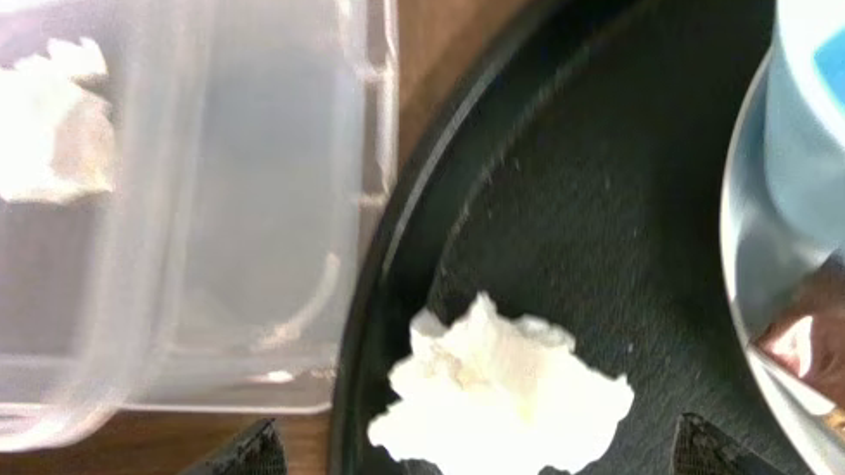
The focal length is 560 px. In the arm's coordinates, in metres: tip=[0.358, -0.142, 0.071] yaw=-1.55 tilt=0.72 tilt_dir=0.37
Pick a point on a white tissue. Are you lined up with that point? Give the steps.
White tissue: at (507, 410)
Where the gripper would land if lowered straight down: (532, 423)
Error right in the picture: about -0.006 m
Error up in the picture: about 0.003 m
Picture right, in the arm's axes = (cos(yaw), sin(yaw)) = (cos(-1.55), sin(-1.55)) = (0.021, -1.000)
Picture up, in the arm's axes = (-sin(yaw), cos(yaw)) = (1.000, 0.021)
Move = error right * picture right + error up * picture up = -0.006 * (0.021, -1.000) + 0.003 * (1.000, 0.021) = (0.003, 0.006) m
Target = tip + move = (0.358, -0.142) + (0.003, 0.006) = (0.361, -0.136) m
Distance to move = sqrt(0.003^2 + 0.006^2) = 0.007 m
Lined up (within 0.02 m)? 0.007 < 0.02, so yes
